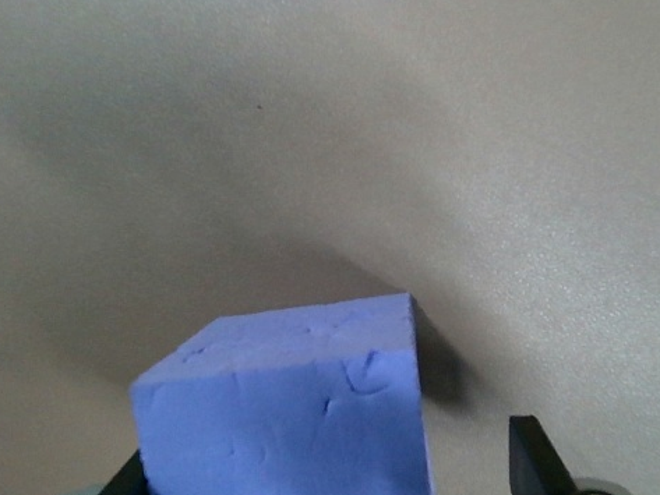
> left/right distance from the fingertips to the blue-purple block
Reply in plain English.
Just about 1.1 cm left.
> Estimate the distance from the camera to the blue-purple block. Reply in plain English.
Looks like 11.1 cm.
